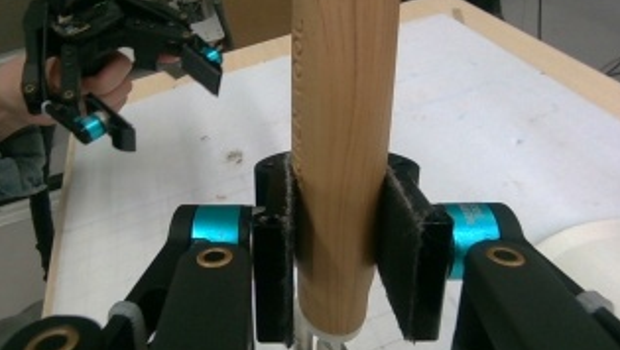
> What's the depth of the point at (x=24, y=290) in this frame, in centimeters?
113.4 centimeters
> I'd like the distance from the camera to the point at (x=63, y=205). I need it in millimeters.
403 millimeters
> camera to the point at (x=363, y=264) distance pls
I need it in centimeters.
9.6 centimeters
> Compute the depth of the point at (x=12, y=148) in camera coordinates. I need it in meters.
0.357 meters
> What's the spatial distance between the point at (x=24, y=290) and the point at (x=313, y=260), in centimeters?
133.7 centimeters
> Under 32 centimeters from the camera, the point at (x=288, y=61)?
No
